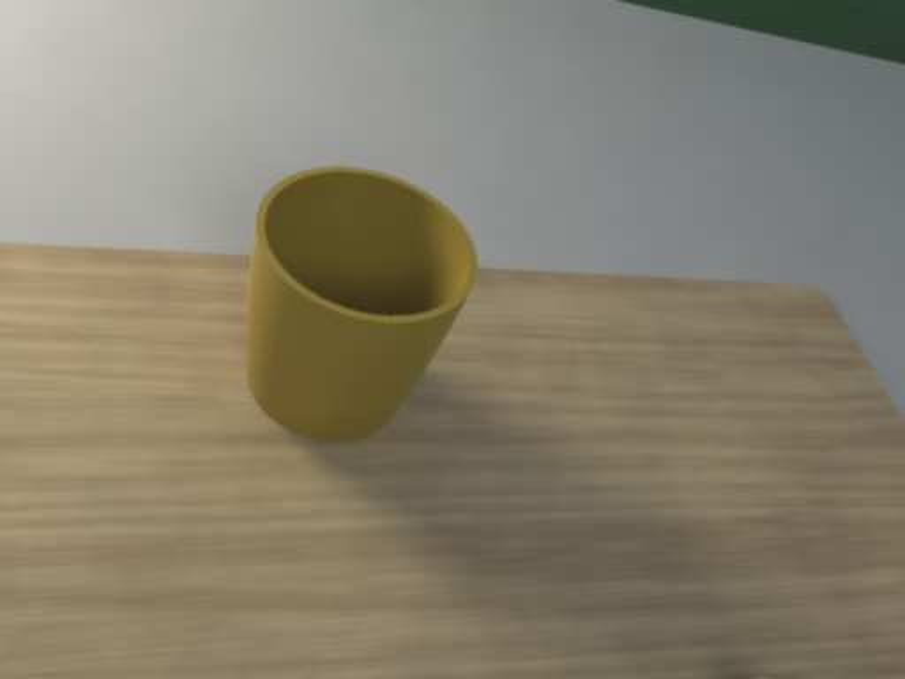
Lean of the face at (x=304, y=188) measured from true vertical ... 4°
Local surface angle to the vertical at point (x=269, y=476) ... 90°
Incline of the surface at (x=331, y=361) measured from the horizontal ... 84°
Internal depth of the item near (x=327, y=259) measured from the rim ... 0.079 metres
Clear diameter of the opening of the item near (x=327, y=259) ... 0.085 metres
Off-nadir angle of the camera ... 47°
